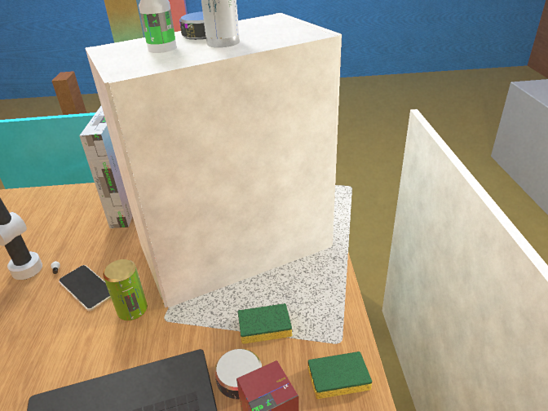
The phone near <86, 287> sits 39 in from the camera.
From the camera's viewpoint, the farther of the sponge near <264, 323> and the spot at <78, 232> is the spot at <78, 232>.
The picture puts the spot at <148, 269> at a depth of 41 in.
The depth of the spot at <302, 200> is 38 in.
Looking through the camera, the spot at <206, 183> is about 33 in away.
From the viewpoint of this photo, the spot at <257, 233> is 38 in away.
